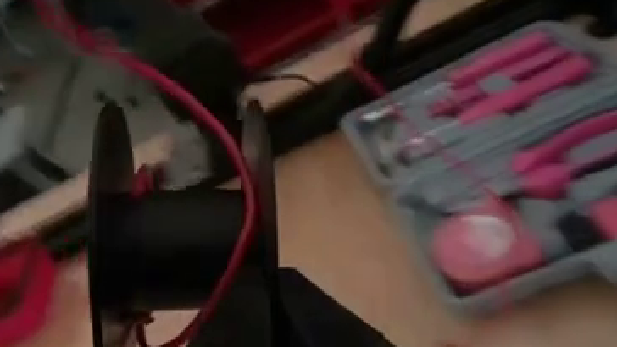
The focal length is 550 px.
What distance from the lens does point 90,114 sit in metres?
3.193

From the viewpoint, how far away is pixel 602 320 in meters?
0.329

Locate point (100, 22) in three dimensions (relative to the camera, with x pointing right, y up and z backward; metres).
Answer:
(-1.126, 0.818, -2.875)

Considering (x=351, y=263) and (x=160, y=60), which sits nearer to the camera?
(x=351, y=263)

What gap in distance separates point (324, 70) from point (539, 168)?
31.2 cm

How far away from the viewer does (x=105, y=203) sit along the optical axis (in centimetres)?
11.1

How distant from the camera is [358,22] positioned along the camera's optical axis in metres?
1.932

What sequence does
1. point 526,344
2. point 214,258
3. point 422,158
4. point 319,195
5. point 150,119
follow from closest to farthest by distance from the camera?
point 214,258
point 526,344
point 422,158
point 319,195
point 150,119

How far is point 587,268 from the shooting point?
33.8 cm

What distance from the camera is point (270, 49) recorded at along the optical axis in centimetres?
186.9

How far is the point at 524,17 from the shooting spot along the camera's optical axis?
0.570 metres

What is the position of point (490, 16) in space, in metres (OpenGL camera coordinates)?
(0.181, 0.159, -0.593)

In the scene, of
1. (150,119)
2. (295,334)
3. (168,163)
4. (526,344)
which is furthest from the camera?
(150,119)

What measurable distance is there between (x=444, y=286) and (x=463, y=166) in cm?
11.3

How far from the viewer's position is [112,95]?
10.638 feet

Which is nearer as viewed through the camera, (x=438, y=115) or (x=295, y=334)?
(x=295, y=334)

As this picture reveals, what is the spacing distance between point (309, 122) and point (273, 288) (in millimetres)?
483

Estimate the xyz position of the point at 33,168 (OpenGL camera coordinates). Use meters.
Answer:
(-0.639, 0.013, -1.199)

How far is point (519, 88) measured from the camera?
481 mm

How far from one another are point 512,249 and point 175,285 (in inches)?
11.16

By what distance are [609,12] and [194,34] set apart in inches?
14.71

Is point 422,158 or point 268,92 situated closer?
point 422,158

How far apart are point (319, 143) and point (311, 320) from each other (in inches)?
19.41
